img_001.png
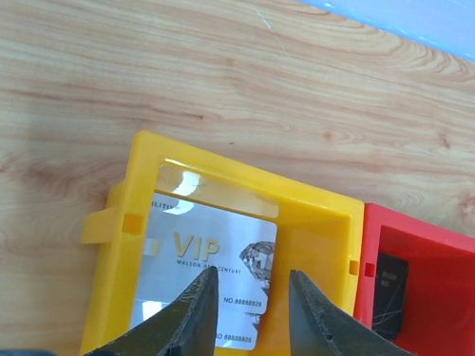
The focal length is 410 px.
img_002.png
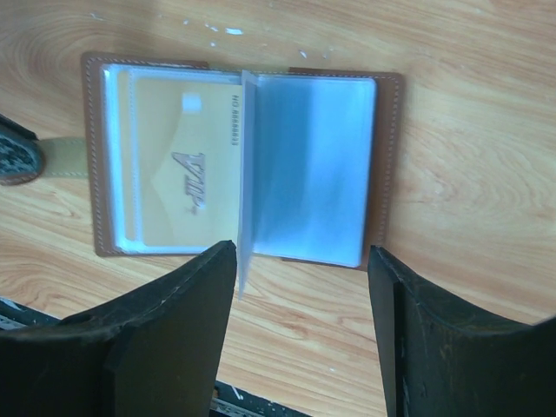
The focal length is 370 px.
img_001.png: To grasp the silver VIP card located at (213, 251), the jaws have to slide left.
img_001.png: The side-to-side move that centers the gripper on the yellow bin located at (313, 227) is 32 millimetres to the right.
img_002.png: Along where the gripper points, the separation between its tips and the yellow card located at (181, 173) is 52 millimetres.
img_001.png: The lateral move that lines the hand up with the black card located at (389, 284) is 95 millimetres to the right.
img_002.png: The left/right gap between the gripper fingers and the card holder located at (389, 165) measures 45 millimetres to the right.
